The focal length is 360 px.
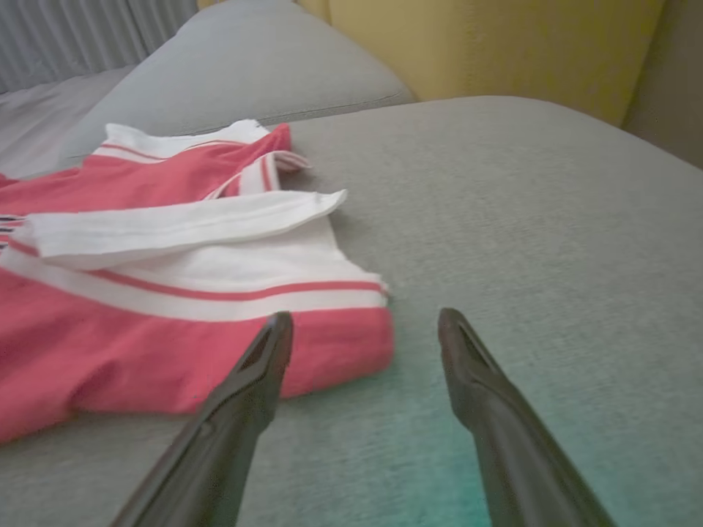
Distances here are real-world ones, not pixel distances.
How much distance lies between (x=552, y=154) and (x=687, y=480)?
8.56 inches

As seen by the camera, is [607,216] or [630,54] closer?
[607,216]

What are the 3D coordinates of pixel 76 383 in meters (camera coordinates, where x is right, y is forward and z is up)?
(-0.091, 0.117, -0.040)

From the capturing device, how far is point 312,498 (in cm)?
10.5

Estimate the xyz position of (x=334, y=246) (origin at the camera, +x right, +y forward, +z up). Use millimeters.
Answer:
(-9, 184, 8)

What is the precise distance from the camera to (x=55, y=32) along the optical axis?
288.2 cm

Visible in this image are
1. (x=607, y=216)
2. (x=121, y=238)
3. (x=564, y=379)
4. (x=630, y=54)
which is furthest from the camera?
(x=630, y=54)

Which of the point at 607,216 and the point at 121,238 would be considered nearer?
the point at 121,238

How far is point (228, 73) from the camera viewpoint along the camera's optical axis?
1.984 feet

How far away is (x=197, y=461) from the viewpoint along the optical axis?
0.062 metres

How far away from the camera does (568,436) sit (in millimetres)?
110

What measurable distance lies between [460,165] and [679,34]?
48.9 centimetres

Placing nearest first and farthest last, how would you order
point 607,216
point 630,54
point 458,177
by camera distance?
point 607,216 → point 458,177 → point 630,54

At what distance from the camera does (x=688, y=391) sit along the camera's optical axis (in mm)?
115

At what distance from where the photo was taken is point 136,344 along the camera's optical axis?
13.0 centimetres

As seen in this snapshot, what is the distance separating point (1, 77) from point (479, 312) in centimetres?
430.1

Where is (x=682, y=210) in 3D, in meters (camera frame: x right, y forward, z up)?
(0.185, 0.195, 0.030)

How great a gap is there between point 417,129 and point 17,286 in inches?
10.85

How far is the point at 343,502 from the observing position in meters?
0.104

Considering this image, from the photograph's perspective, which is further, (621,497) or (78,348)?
(78,348)

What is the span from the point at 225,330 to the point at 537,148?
24.9cm

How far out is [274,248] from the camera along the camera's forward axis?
172mm

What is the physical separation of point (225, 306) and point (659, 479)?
0.156 meters
